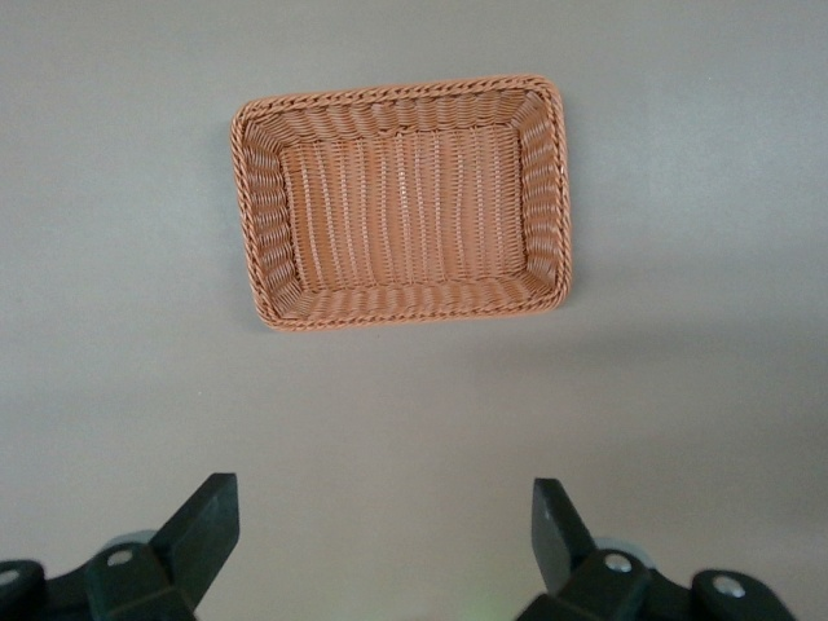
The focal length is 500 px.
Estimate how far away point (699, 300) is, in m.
0.600
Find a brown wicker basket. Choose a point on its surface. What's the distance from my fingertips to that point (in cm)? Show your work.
Where the fingertips would meet: pixel (386, 505), depth ≈ 16.4 cm
Brown wicker basket: pixel (409, 201), depth ≈ 58.0 cm
Forward = object depth - fingertip depth = 58.0 - 16.4 = 41.6 cm
Right of the fingertips ≈ 0.0 cm
Down from the fingertips ≈ -19.5 cm
Total distance = √(forward² + right² + down²) = √(41.6² + 0.0² + (-19.5)²) = 45.9 cm
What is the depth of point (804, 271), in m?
0.593
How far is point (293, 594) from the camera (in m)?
0.675
